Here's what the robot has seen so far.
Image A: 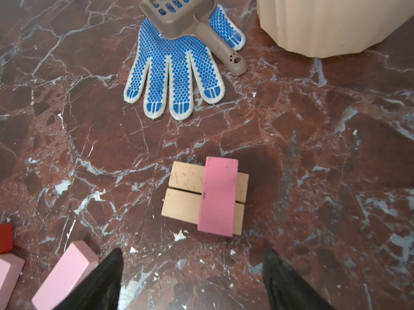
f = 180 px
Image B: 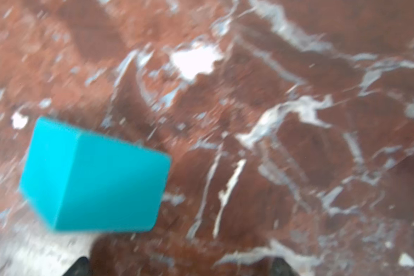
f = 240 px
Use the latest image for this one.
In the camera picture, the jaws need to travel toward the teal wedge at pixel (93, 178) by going up.
